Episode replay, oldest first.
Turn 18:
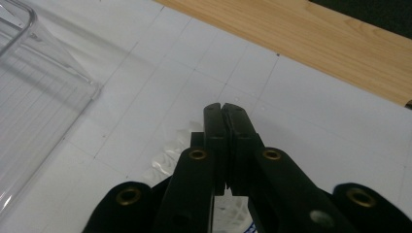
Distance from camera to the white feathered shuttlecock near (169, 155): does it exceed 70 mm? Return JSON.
{"answer": true}
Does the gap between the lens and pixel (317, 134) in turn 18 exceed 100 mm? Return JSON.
{"answer": true}
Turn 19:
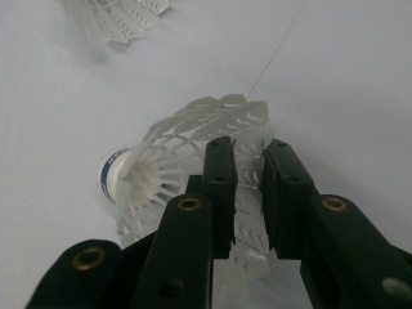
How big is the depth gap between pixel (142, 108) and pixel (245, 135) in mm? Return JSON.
{"answer_mm": 41}
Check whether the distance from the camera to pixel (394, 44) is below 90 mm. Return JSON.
{"answer": false}
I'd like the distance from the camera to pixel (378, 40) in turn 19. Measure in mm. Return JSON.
{"answer_mm": 139}
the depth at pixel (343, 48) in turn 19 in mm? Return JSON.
{"answer_mm": 142}
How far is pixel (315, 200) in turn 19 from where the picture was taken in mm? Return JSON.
{"answer_mm": 71}
